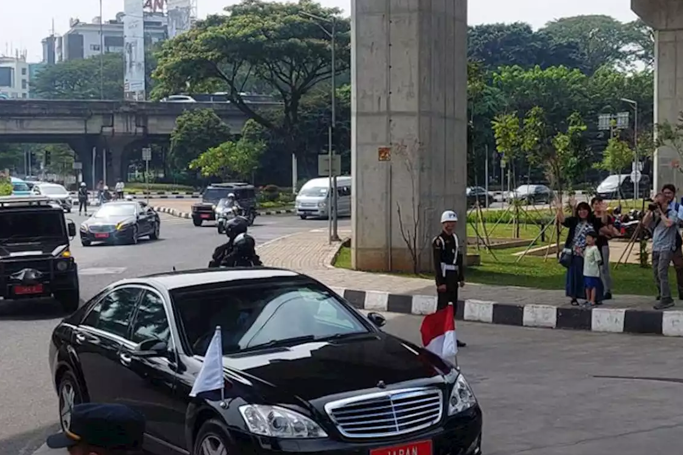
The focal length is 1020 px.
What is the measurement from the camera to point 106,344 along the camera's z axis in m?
7.56

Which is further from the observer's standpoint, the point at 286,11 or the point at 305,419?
the point at 286,11

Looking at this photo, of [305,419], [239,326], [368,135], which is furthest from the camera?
[368,135]

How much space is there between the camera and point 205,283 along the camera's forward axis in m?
7.35

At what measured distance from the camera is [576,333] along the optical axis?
45.8ft

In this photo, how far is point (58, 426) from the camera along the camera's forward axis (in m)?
8.55

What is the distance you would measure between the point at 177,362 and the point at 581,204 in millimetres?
9240

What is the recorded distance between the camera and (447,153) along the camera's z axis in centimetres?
2015

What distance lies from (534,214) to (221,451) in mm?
32359

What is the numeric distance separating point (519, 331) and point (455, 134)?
23.1 ft

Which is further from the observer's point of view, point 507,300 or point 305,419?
point 507,300

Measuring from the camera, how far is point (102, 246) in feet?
98.5

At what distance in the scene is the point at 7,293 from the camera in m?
15.6

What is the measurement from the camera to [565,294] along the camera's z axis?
51.8 ft

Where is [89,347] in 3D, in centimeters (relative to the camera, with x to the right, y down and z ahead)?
(-192, 91, 776)

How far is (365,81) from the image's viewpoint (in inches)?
781

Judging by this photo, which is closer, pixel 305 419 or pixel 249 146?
pixel 305 419

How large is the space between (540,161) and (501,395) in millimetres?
14697

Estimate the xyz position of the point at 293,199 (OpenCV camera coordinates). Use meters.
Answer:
(-2.73, -1.61, 57.88)

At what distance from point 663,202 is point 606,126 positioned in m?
52.2

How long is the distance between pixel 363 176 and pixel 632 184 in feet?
139

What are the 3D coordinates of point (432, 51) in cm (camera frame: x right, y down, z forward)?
(176, -339, 1962)

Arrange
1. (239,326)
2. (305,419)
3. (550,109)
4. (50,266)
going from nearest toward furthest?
(305,419) → (239,326) → (50,266) → (550,109)
